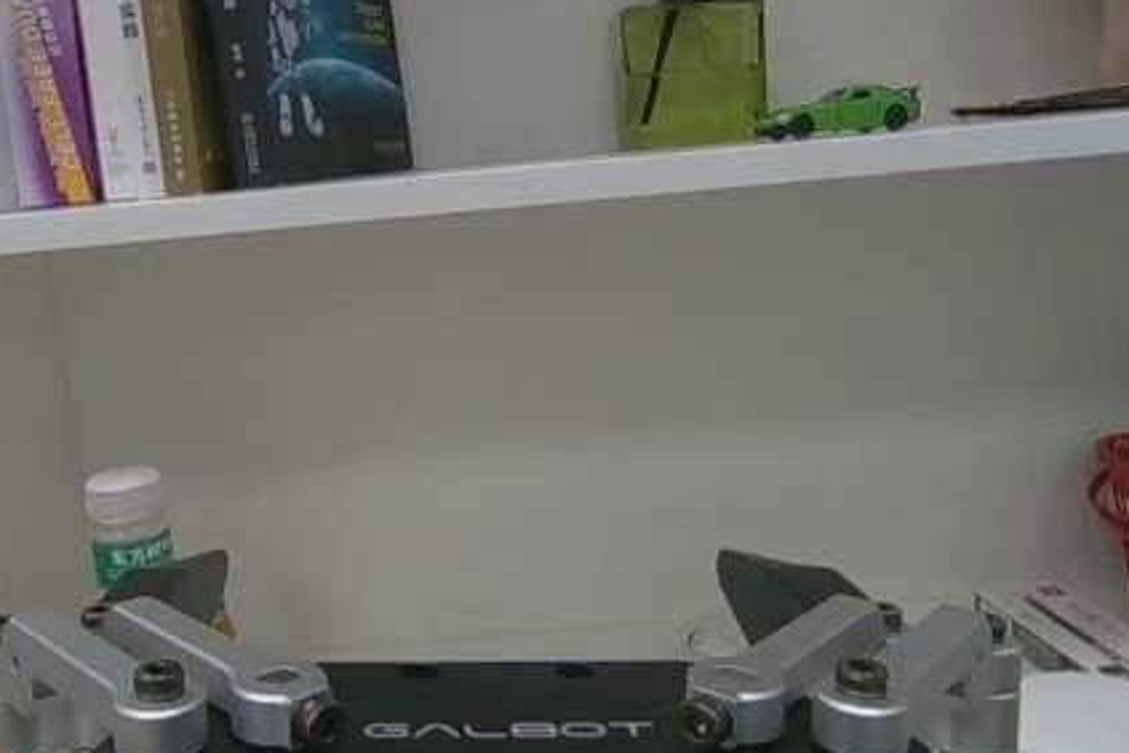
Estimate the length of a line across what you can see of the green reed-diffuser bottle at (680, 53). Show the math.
Physical size ≈ 8.9 cm
Edge pixels: (620, 53), (764, 53)
Size in the image = 764 − 620 = 144 px
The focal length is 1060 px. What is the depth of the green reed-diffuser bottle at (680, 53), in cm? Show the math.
Depth = focal length × physical size ÷ size in the image = 1060 × 8.9 ÷ 144 = 65.5 cm
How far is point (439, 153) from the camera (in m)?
0.633
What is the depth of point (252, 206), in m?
0.480
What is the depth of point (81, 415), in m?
0.742
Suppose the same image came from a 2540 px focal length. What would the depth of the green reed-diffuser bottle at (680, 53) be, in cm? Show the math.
Depth = focal length × physical size ÷ size in the image = 2540 × 8.9 ÷ 144 = 157.0 cm
